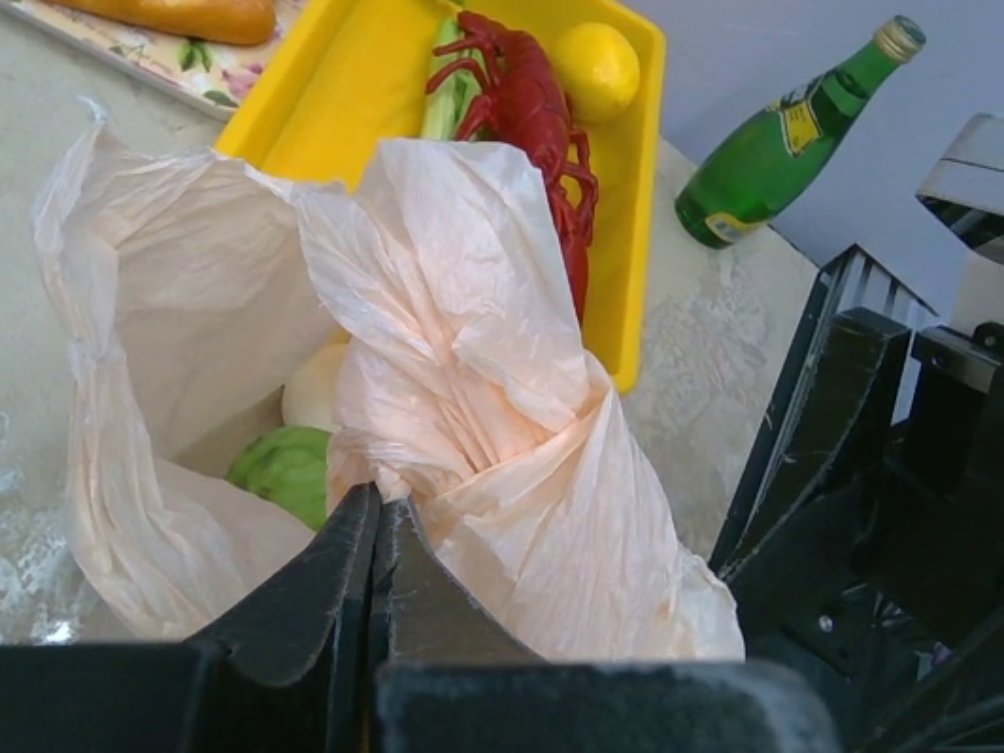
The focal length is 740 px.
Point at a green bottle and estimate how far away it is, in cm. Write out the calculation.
Location: (776, 151)
Opposite edges: (776, 102), (830, 156)
Apparent span = sqrt((830 - 776)^2 + (156 - 102)^2) = 76 px
True span: about 5.2 cm
Distance from the camera = focal length * true span / apparent span = 740 * 5.2 / 76 = 50.6 cm
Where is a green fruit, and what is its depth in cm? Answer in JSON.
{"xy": [282, 467], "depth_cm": 27.3}
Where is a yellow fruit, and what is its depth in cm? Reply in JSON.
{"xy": [595, 65], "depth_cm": 53.7}
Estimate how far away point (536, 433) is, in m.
0.150
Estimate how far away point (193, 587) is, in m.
0.166
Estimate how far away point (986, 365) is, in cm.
19.4
